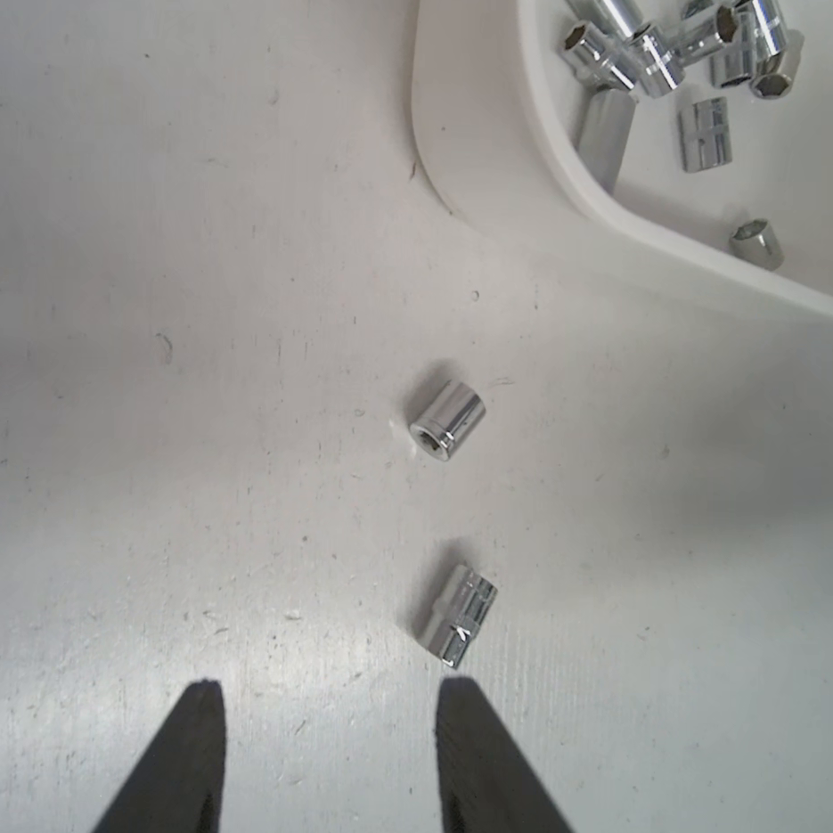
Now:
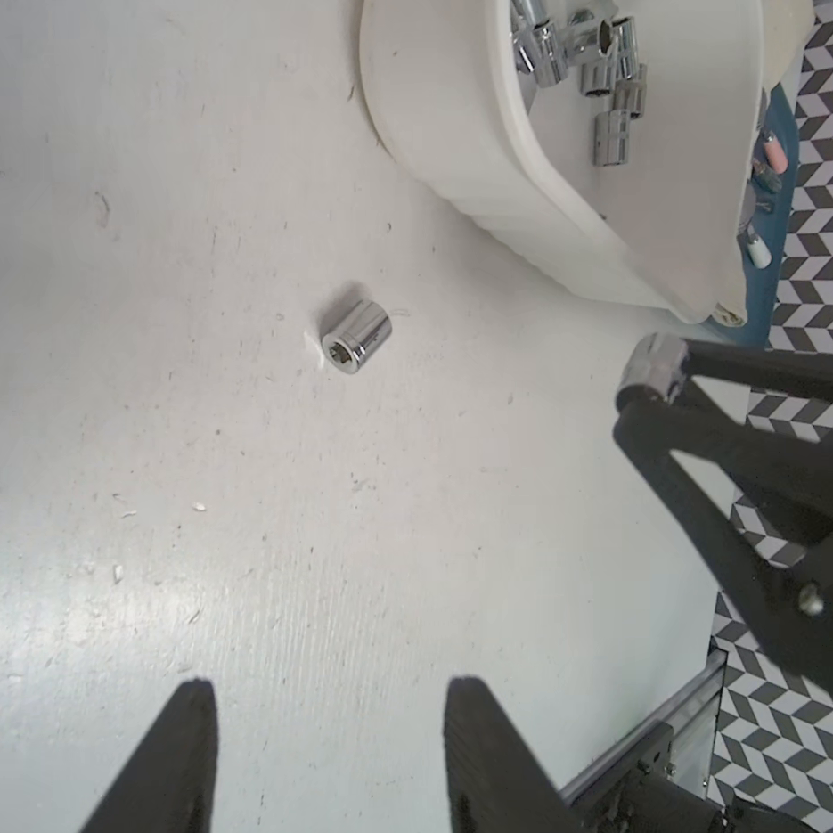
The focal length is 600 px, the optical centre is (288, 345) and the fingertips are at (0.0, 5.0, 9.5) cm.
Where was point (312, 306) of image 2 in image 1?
[395, 395]
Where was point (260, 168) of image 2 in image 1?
[318, 270]
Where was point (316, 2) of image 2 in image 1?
[361, 94]
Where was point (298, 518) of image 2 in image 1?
[405, 616]
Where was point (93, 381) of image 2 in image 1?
[171, 507]
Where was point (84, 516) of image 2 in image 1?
[177, 635]
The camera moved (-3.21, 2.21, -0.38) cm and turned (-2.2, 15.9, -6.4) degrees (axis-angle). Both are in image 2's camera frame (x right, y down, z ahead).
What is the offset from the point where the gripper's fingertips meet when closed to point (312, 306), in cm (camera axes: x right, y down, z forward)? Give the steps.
Same point in image 1: (395, 395)
Lens distortion: small
Without the rotation = (395, 395) rotated by (2.2, -15.9, 6.4) degrees = (223, 374)
Disparity in x = 223 − 312 = -89 px
Pixels from centre = 223 − 288 = -65 px
Depth = (focal length × move right − pixels from centre × move ahead) / disparity = (600 × (-3.21) − (-65) × (-0.38)) / (-89) = (-1926 − 24.7) / (-89) = -1950.7 / (-89) = 21.9 cm
Right of the camera = (x − centre x) × depth / focal length = (312 − 288) × 21.9 / 600 = 0.9 cm
Down from the camera = (y − centre y) × depth / focal length = (306 − 345) × 21.9 / 600 = -1.4 cm
Offset = (right, down, depth) − fingertips = (0.9, -1.4, 21.9) − (0.0, 5.0, 9.5) = (0.9, -6.4, 12.4) cm
If I closed now, would that point be between the fingertips? no
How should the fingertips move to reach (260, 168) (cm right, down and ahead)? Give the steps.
Same point in image 1: (318, 270)
Lens distortion: small
Without the rotation = (318, 270) rotated by (2.2, -15.9, 6.4) degrees = (159, 239)
Disparity in x = 159 − 260 = -101 px
Pixels from centre = 159 − 288 = -129 px
Depth = (focal length × move right − pixels from centre × move ahead) / disparity = (600 × (-3.21) − (-129) × (-0.38)) / (-101) = (-1926 − 49.02) / (-101) = -1975.02 / (-101) = 19.6 cm
Right of the camera ≈ -0.9 cm
Down from the camera ≈ -5.4 cm
Offset = (right, down, depth) − fingertips = (-0.9, -5.4, 19.6) − (0.0, 5.0, 9.5) = (-0.9, -10.4, 10.1) cm
If I closed now, would that point be between the fingertips? no
